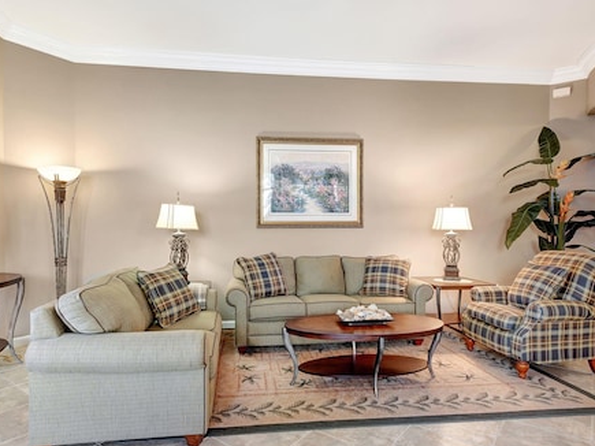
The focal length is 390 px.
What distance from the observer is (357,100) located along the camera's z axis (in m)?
4.73

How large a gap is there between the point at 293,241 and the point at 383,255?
1.13m

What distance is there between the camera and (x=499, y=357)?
11.9 ft

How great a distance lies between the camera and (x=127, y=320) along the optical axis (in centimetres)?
238

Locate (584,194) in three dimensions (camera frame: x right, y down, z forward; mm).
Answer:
(3519, -342, 4851)

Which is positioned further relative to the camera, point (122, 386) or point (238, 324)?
point (238, 324)

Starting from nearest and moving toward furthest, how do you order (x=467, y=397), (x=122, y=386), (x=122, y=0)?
1. (x=122, y=386)
2. (x=467, y=397)
3. (x=122, y=0)

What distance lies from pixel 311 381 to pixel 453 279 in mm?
2156

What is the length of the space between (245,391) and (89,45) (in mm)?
3896

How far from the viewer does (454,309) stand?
16.3 feet

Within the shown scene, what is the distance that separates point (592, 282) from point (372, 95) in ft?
9.69

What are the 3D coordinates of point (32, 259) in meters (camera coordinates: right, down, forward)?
(-2.76, 0.38, 3.96)

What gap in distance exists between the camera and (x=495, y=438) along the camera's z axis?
2.27m

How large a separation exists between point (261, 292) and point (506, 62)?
12.8 feet

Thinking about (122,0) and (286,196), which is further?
(286,196)

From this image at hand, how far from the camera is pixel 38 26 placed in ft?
12.4

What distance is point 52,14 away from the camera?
357 cm

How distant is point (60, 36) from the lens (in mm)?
3955

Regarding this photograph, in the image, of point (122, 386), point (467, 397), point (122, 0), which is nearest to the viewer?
point (122, 386)

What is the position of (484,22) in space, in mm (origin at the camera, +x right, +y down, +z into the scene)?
(1786, -1913, 3766)

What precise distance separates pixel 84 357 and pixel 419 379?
240 centimetres

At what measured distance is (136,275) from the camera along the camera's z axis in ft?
10.1

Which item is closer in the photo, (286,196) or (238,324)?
(238,324)
